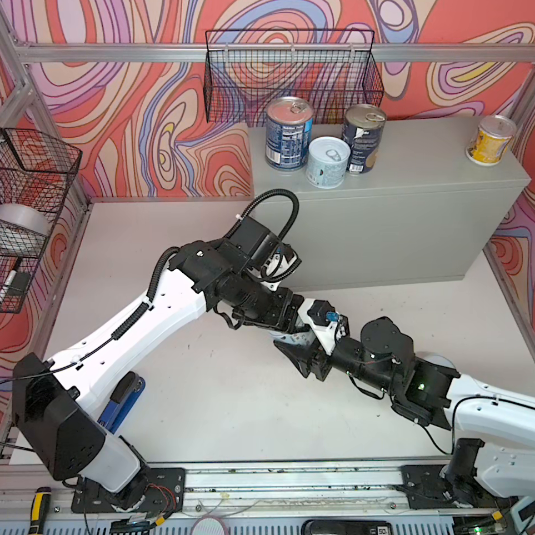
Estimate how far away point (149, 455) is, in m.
0.83
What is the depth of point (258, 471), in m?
0.78
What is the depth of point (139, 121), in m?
1.09
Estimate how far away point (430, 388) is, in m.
0.58
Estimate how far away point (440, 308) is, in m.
1.00
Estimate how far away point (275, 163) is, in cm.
78.7
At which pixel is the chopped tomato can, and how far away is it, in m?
(364, 124), 0.731 m
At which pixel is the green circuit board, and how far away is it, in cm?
(123, 530), 71.6 cm
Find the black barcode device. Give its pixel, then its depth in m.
(313, 533), 0.656 m
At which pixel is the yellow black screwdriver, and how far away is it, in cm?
(40, 503), 70.6 cm
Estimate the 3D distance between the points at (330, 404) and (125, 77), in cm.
88.7
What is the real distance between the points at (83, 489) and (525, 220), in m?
1.15
